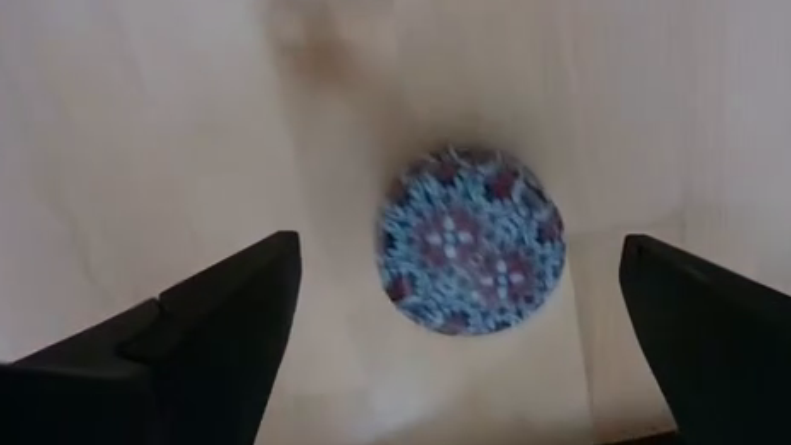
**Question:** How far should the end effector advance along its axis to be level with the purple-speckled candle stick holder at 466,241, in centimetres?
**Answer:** 5.6 cm.

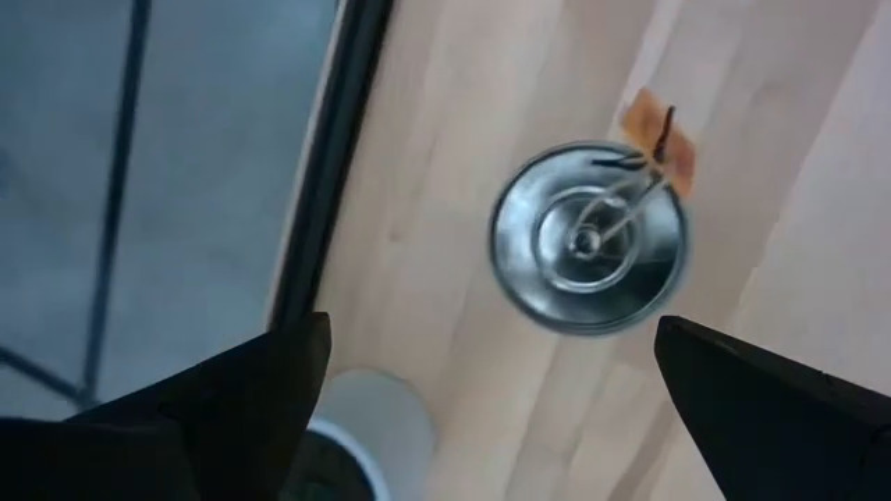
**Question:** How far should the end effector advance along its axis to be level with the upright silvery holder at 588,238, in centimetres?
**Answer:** 6.7 cm.

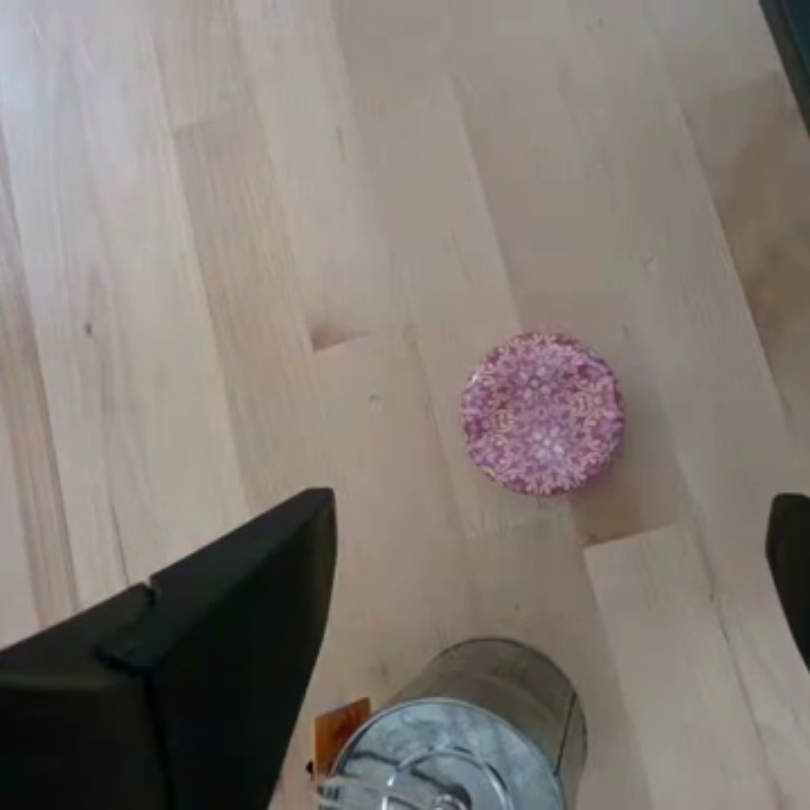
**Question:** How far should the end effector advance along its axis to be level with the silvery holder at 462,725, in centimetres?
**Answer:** 7.5 cm.

